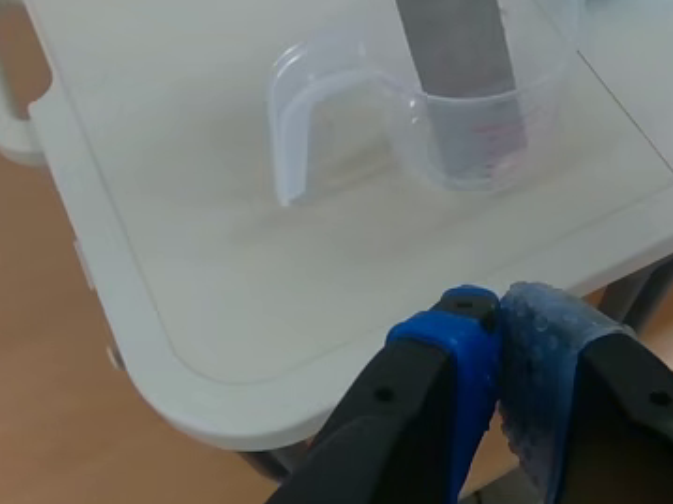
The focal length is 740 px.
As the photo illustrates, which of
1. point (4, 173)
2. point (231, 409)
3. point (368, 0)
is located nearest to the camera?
point (231, 409)

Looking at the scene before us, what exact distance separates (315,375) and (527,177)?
14.1 cm

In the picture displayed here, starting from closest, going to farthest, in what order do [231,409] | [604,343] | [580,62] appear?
[604,343] → [231,409] → [580,62]

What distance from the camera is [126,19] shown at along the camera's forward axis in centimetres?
42.4

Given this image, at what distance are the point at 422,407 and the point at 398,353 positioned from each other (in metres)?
0.013

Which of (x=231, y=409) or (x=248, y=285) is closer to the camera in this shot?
(x=231, y=409)

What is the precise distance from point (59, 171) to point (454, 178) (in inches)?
7.53

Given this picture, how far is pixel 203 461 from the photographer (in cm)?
53.8

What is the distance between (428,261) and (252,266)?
0.081 m

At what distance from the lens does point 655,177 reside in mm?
348

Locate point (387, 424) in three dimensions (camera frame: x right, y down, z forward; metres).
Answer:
(0.006, 0.020, 0.084)

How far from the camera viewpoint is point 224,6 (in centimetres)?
42.3

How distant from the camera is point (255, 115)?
0.387 m

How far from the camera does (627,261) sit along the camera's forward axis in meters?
0.335

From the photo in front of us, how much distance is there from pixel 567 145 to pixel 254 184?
0.511 feet

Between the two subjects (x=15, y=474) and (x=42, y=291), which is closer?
(x=15, y=474)

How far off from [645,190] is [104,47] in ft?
0.954

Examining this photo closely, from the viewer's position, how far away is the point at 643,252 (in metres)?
0.336

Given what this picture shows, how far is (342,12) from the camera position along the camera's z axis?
1.361ft

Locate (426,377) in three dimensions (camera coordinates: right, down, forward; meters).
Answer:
(0.012, 0.016, 0.095)

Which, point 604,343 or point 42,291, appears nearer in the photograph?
point 604,343

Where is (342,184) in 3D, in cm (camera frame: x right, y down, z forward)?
(0.4, -3.2, 36.5)

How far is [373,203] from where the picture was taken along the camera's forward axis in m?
0.359
